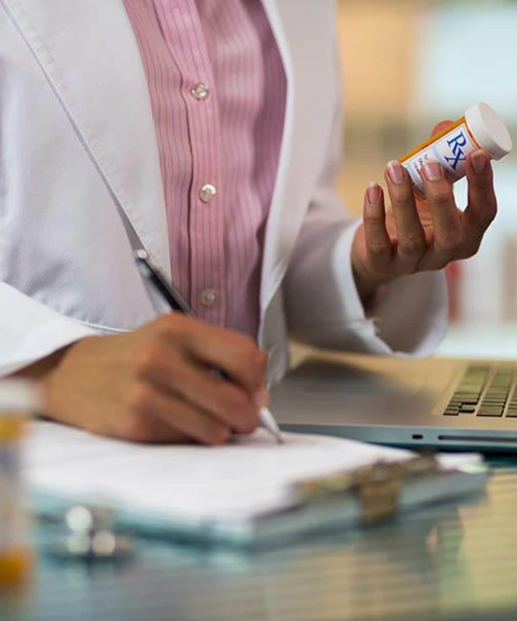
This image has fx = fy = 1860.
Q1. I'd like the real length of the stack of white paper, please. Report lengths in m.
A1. 0.24 metres.

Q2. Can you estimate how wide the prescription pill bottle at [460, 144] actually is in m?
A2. 0.04 metres.

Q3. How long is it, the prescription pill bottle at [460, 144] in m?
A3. 0.07 metres.

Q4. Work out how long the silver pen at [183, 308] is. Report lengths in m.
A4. 0.15 metres.

